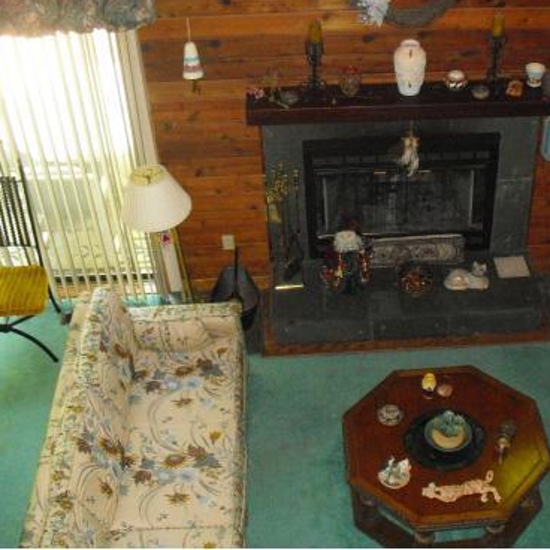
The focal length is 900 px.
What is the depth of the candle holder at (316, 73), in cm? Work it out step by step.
Edges: (314, 40), (315, 98)
True size: about 31.2 cm
Size in the image = sqrt((315 - 314)^2 + (98 - 40)^2) = 58 px
Depth = focal length * true size / size in the image = 900 * 31.2 / 58 = 484.1 cm
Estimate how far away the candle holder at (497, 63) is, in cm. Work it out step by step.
Edges: (498, 34), (493, 88)
True size: about 29.7 cm
Size in the image = sqrt((498 - 493)^2 + (88 - 34)^2) = 54 px
Depth = focal length * true size / size in the image = 900 * 29.7 / 54 = 495.0 cm
